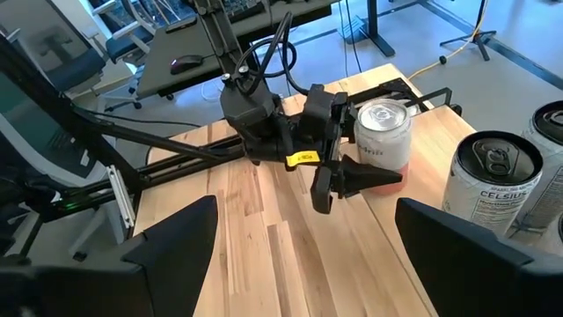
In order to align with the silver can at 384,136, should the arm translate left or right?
The silver can at 384,136 is positioned to the gripper's right.
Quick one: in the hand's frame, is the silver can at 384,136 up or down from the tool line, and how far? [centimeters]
The up/down offset of the silver can at 384,136 from the tool axis, in the gripper's frame, is 3.1 cm down.
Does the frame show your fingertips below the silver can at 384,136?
Yes.
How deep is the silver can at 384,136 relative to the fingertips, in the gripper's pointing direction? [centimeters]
Moving straight along its axis, the tool tip reaches the level of the silver can at 384,136 after 20.6 cm.
